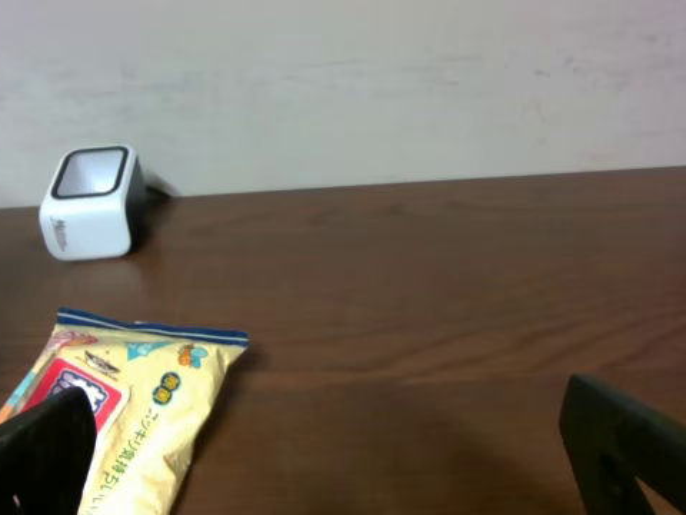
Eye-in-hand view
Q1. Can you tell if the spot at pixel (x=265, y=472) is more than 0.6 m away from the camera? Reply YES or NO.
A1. NO

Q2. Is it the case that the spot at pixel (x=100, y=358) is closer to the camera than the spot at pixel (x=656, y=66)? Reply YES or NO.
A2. YES

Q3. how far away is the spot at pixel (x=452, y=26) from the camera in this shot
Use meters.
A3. about 0.519 m

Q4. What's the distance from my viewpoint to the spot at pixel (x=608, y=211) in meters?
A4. about 0.522 m

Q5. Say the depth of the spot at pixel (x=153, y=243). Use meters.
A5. about 0.496 m

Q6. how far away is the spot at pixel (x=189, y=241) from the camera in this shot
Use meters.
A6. about 0.496 m

